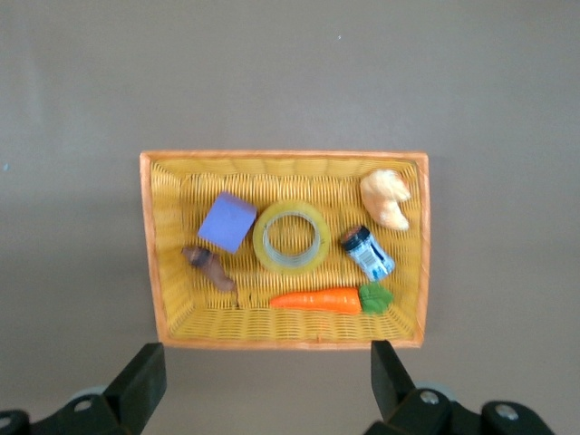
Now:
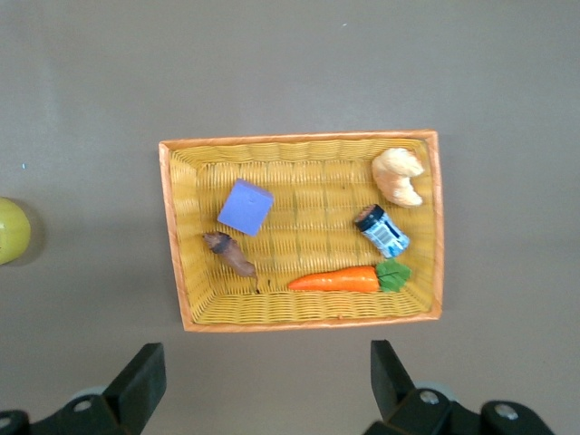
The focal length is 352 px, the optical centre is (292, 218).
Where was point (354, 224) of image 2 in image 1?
[340, 243]
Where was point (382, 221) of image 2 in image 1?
[368, 243]
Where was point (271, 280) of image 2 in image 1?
[252, 295]
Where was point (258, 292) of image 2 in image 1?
[239, 307]
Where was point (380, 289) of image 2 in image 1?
[362, 312]
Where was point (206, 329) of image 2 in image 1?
[181, 344]
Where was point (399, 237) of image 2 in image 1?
[383, 261]
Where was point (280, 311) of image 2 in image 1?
[258, 329]
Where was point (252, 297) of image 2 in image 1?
[232, 312]
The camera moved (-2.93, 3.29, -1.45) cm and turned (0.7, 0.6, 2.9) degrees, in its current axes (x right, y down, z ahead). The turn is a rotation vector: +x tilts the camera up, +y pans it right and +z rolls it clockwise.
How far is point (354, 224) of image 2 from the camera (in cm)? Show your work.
In image 1: (340, 243)
Lens distortion: small
With the camera's turn undone = (340, 243) rotated by (-0.7, -0.6, -2.9) degrees = (338, 245)
Parallax in y = 245 - 224 = 21 px
Pixels from centre = 245 - 218 = 27 px
Depth = (focal length * move down - pixels from centre * move ahead) / parallax = (352 * 3.29 - 27 * (-1.45)) / 21 = (1158.08 - (-39.15)) / 21 = 1197.23 / 21 = 57.0 cm
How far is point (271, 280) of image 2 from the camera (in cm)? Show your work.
In image 1: (252, 295)
Lens distortion: small
With the camera's turn undone = (252, 295) rotated by (-0.7, -0.6, -2.9) degrees = (252, 302)
Parallax in y = 302 - 280 = 22 px
Pixels from centre = 302 - 218 = 84 px
Depth = (focal length * move down - pixels from centre * move ahead) / parallax = (352 * 3.29 - 84 * (-1.45)) / 22 = (1158.08 - (-121.8)) / 22 = 1279.88 / 22 = 58.2 cm
